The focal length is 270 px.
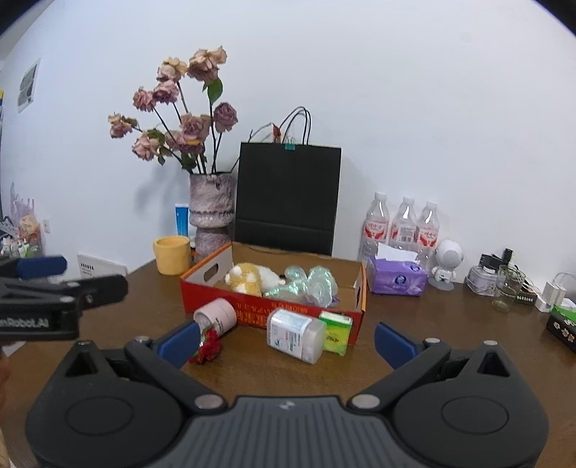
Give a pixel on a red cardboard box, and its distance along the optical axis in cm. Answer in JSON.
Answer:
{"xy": [202, 295], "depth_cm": 46.4}

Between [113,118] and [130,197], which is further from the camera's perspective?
[130,197]

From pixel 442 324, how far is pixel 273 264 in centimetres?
42.5

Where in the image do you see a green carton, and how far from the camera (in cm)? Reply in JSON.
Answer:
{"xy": [336, 331], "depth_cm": 39.4}

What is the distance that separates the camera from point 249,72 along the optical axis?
655 mm

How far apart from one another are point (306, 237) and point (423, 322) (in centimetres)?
34.3

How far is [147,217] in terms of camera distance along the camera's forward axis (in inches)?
35.86

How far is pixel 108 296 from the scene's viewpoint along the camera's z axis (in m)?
0.141

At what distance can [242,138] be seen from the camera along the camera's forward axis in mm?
734

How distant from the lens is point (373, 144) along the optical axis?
0.656 m

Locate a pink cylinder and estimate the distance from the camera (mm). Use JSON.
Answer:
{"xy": [215, 315], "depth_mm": 408}

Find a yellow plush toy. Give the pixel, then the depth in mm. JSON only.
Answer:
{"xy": [247, 281], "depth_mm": 492}

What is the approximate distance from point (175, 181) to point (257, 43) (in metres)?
0.536

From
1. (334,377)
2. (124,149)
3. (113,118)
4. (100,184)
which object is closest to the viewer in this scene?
(334,377)

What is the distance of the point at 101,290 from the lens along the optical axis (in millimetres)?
134

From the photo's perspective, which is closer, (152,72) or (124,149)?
(152,72)

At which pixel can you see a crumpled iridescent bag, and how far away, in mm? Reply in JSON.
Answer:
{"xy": [309, 286], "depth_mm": 495}

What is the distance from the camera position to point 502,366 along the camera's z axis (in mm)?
62

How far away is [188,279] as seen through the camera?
491mm

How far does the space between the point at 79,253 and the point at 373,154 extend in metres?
1.418

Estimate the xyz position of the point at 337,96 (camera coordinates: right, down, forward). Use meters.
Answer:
(0.134, -0.452, 0.631)

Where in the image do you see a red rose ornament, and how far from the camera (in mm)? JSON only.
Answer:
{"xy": [208, 347], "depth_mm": 359}

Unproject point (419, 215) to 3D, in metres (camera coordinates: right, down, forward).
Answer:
(0.366, -0.125, 0.681)
